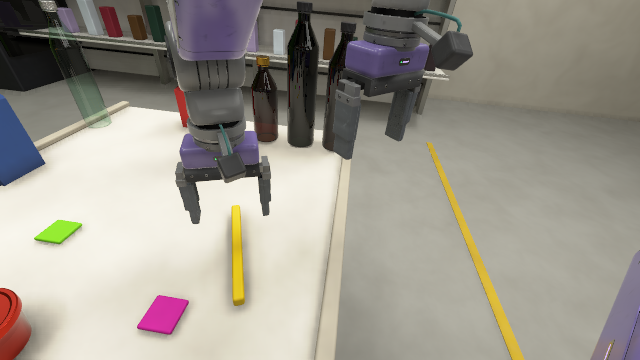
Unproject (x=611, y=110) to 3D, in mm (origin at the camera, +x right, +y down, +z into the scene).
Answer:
(3744, -893, 3494)

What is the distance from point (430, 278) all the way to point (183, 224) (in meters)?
1.249

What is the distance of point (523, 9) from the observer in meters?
3.030

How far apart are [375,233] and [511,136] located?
2246 mm

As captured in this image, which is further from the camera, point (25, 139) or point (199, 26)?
point (25, 139)

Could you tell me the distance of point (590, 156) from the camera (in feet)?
8.542

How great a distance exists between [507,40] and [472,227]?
9.122 feet

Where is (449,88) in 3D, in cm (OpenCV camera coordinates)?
(171.6, -121.3, 360.6)

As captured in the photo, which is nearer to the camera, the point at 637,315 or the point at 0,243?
the point at 637,315

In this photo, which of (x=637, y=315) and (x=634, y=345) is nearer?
(x=634, y=345)

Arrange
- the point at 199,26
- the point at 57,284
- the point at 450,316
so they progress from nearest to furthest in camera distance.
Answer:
the point at 199,26, the point at 57,284, the point at 450,316

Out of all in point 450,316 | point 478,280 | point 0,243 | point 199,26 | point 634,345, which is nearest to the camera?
point 199,26

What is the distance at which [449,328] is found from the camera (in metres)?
1.164

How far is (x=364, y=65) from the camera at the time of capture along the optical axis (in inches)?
11.56

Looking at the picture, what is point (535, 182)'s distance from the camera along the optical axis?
7.079 ft

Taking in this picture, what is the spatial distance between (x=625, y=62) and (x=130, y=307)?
196.78 inches

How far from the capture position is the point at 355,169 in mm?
2126

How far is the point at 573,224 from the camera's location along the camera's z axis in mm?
1776

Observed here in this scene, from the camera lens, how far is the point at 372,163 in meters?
2.217

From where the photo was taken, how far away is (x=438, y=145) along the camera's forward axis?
256.5 centimetres

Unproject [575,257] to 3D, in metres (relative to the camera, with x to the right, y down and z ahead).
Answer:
(1.450, 0.440, 1.544)

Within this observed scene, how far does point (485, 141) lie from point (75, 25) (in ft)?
14.467

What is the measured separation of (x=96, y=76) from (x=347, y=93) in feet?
14.557
